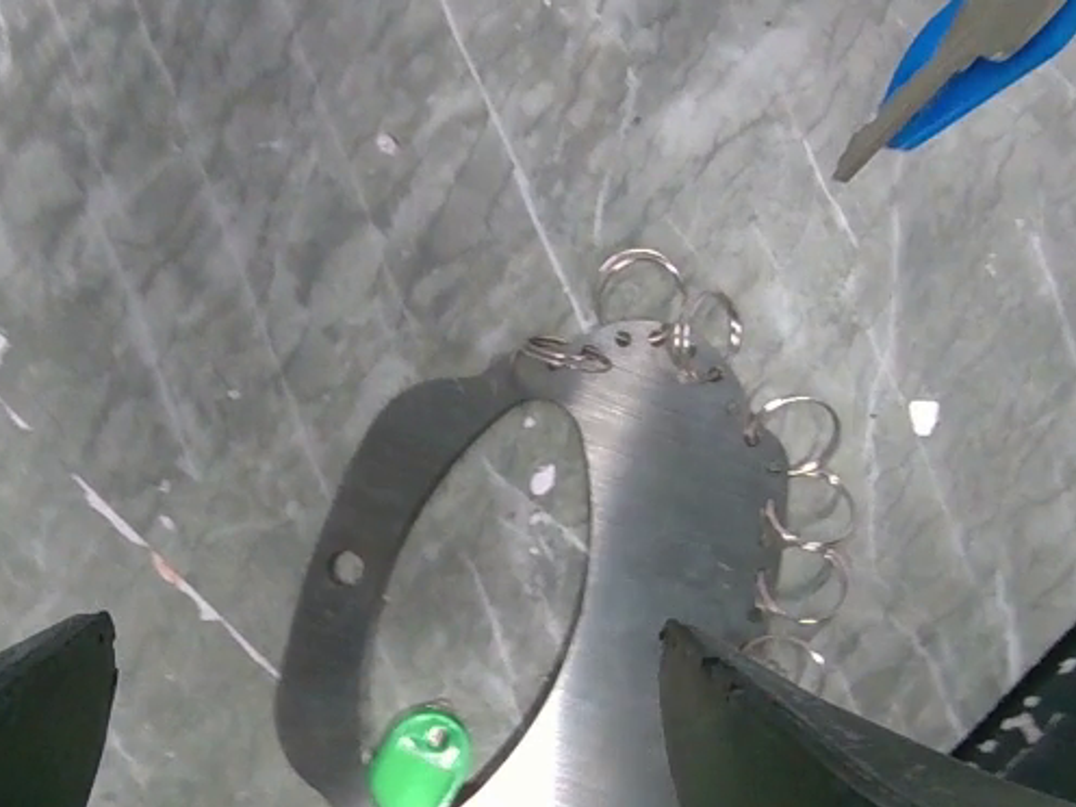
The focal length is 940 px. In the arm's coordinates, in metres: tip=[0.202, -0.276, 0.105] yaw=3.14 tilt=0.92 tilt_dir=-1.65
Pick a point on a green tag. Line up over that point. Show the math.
Green tag: at (421, 753)
Going straight down, the gripper lands at: (364, 604)
Gap right in the image ~ 0.015 m
Gap up in the image ~ -0.039 m
Image right, in the arm's axes = (cos(yaw), sin(yaw)) = (cos(3.14), sin(3.14)) = (-1.000, 0.002)
Image up, in the arm's axes = (-sin(yaw), cos(yaw)) = (-0.002, -1.000)
Move = gap right * image right + gap up * image up = 0.015 * (-1.000, 0.002) + (-0.039) * (-0.002, -1.000) = (-0.015, 0.039) m
New position = tip + move = (0.202, -0.276) + (-0.015, 0.039) = (0.187, -0.237) m
Distance to move = sqrt((-0.015)**2 + 0.039**2) = 0.042 m
Lined up before the move (within 0.02 m)? 0.042 >= 0.02, so no
